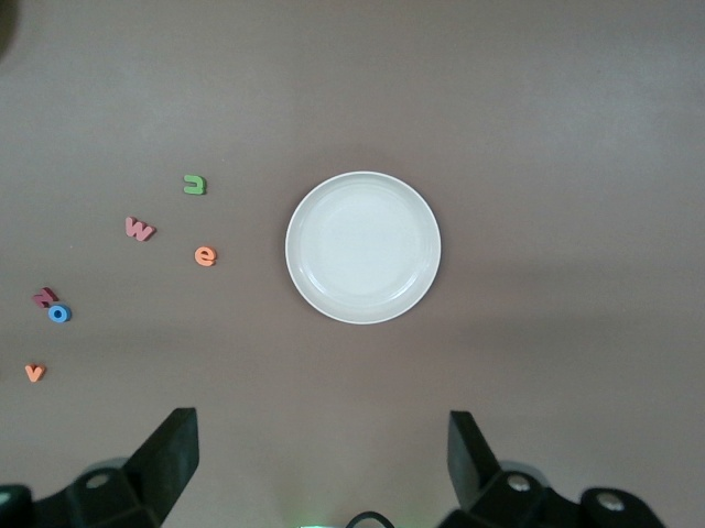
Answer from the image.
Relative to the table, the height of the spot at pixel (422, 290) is 0.8 in.
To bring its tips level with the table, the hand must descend 16.3 in.
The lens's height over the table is 22.1 in.
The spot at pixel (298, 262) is 0.6 in above the table.
